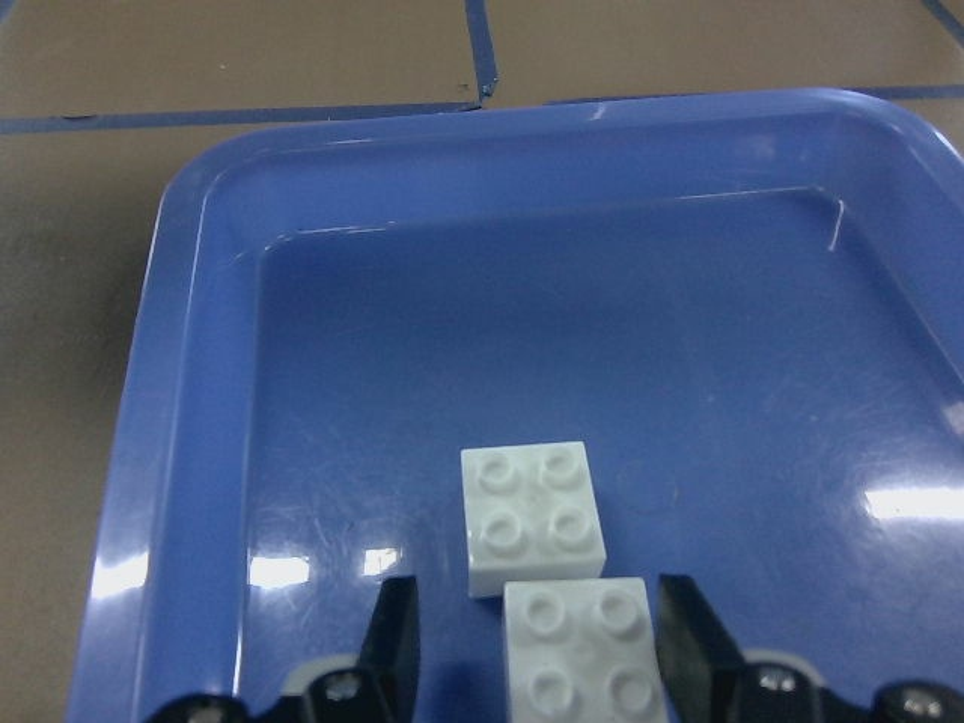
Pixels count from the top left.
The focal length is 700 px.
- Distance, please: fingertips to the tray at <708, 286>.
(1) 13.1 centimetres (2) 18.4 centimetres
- 1
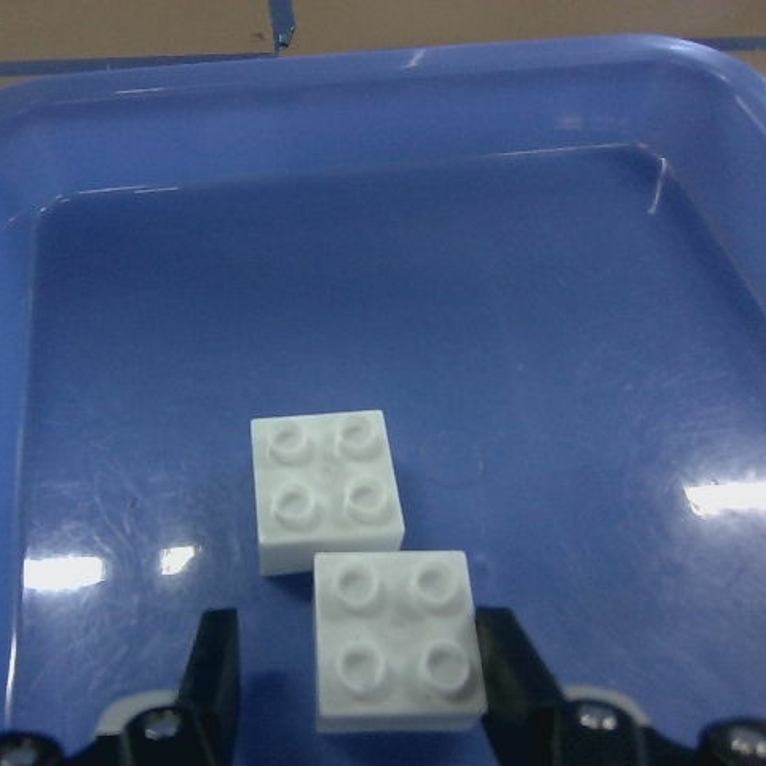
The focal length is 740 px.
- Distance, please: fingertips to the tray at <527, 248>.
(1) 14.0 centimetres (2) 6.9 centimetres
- 1
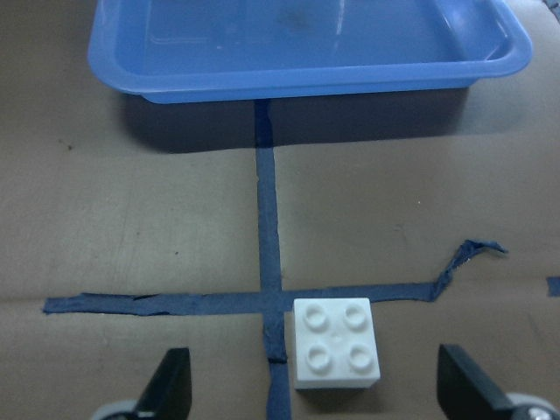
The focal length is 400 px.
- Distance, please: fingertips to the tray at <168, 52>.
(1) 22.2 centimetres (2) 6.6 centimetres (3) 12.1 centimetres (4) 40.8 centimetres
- 1
